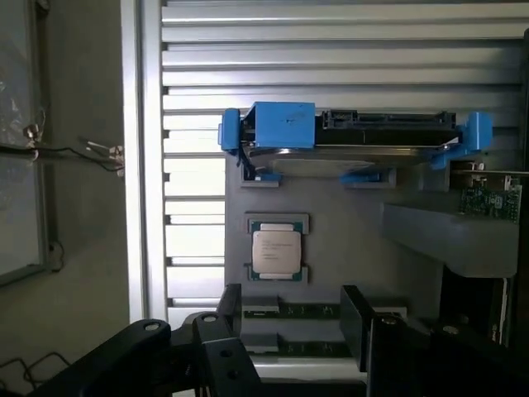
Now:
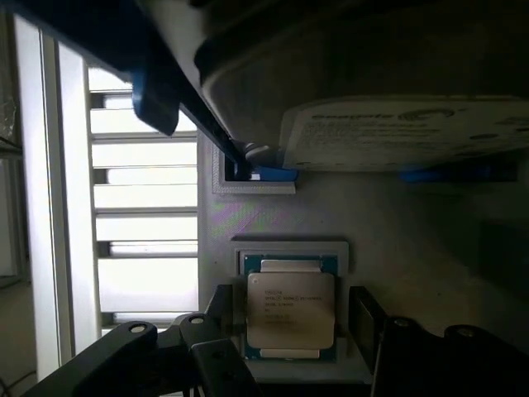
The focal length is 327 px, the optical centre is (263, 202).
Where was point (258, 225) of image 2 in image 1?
[259, 205]
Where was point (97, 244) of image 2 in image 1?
[165, 217]
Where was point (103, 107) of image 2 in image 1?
[170, 137]
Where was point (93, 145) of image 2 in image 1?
[165, 159]
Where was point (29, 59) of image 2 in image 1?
[129, 110]
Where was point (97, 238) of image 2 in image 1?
[166, 213]
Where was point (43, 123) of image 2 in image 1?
[136, 146]
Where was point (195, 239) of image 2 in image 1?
[223, 214]
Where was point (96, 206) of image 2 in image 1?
[165, 194]
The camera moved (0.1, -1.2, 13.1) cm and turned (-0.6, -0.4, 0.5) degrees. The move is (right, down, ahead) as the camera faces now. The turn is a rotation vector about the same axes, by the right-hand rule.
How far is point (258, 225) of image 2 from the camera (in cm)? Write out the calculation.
Match in image 1: (259, 205)
Lens distortion: small
Without the rotation = (259, 205) rotated by (0.6, 0.4, -0.5) degrees = (261, 202)
Disparity in y = 202 - 225 = -23 px
Pixels from centre = 202 - 202 = 0 px
Depth = (focal length × move down - pixels from centre × move ahead) / disparity = (327 × (-1.2) - 0 × 13.1) / (-23) = (-392.4 - 0) / (-23) = -392.4 / (-23) = 17.1 cm
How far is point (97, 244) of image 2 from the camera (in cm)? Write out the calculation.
Match in image 1: (165, 217)
Lens distortion: small
Without the rotation = (165, 217) rotated by (0.6, 0.4, -0.5) degrees = (168, 214)
Disparity in x = 168 - 97 = 71 px
Pixels from centre = 168 - 263 = -95 px
Depth = (focal length × move right - pixels from centre × move ahead) / disparity = (327 × 0.1 - (-95) × 13.1) / 71 = (32.7 - (-1244.5)) / 71 = 1277.2 / 71 = 18.0 cm
